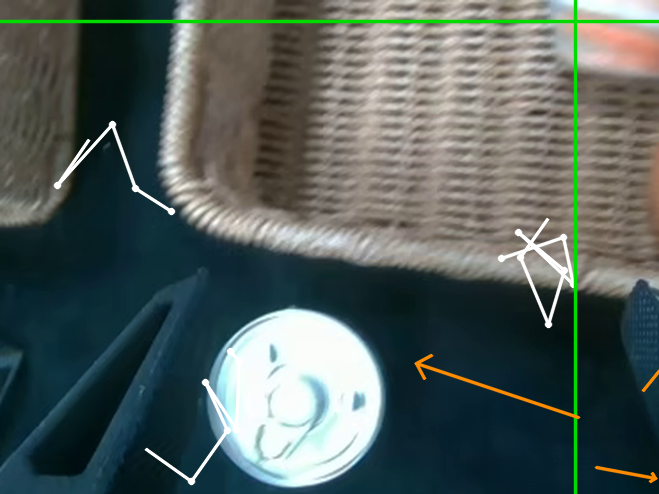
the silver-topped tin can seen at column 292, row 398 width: 7 cm
